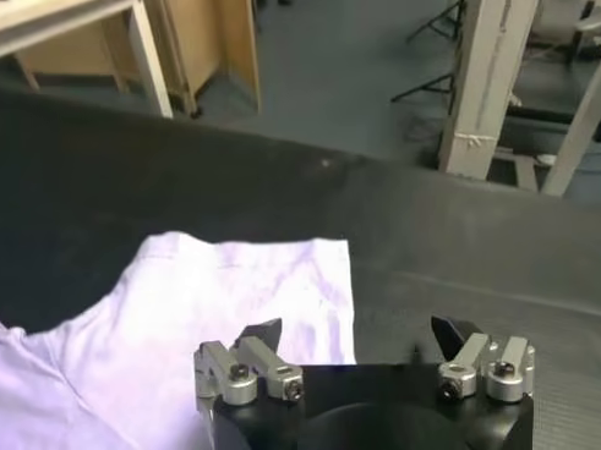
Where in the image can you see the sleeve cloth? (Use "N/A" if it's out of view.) (251, 306)
